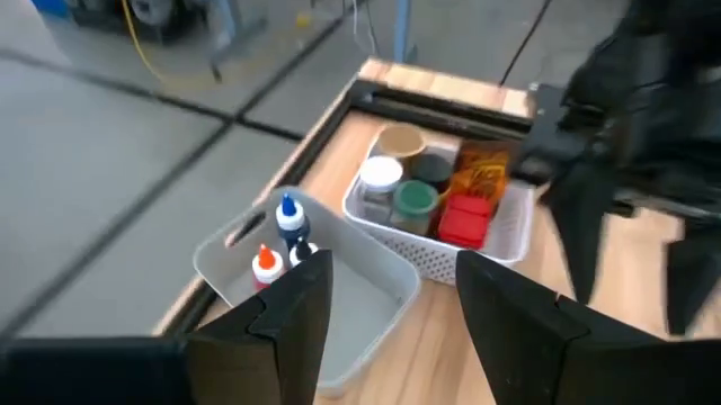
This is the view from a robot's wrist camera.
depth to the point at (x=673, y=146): 21.2 cm
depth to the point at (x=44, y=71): 230.5 cm
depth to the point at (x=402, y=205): 36.3 cm
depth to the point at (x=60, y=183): 167.8 cm
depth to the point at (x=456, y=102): 62.5 cm
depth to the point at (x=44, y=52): 246.3 cm
